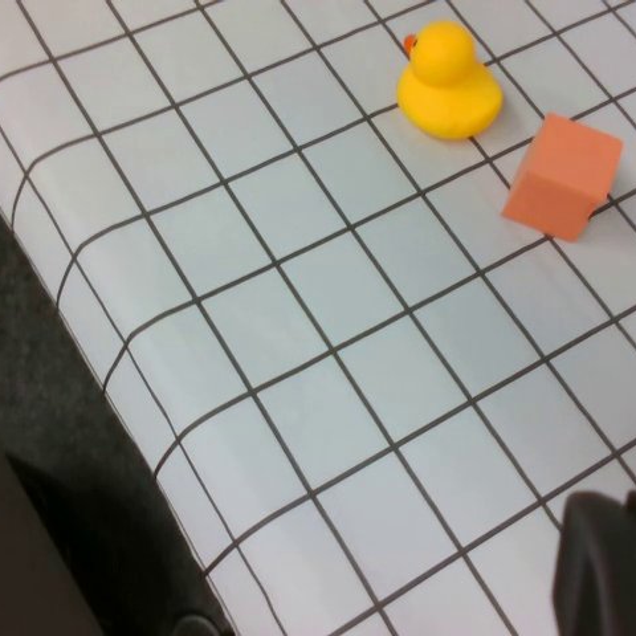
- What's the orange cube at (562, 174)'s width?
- about 0.039 meters
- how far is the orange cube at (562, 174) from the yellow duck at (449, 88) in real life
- about 0.069 meters
